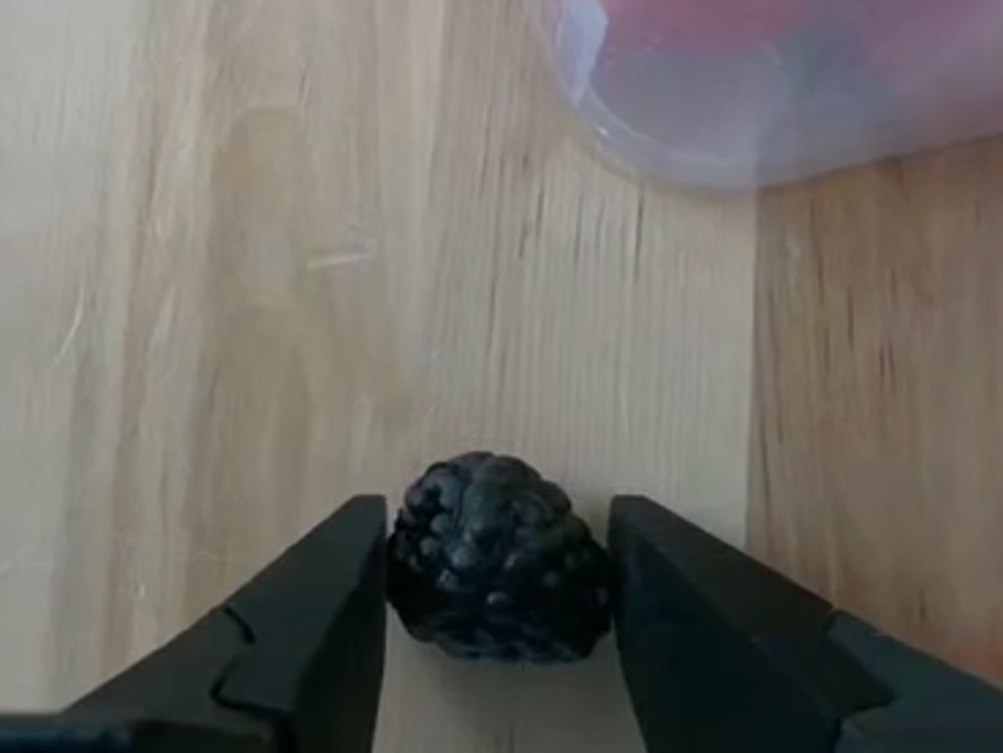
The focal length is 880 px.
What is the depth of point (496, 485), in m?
0.099
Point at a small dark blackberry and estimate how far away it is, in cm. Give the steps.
Location: (501, 572)
Edges: (501, 458), (501, 659)
Apparent size = 659 - 458 = 201 px
Physical size ~ 2.2 cm
Distance from the camera = focal length * physical size / apparent size = 880 * 2.2 / 201 = 9.6 cm
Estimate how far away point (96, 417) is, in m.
0.111
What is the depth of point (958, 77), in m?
0.114
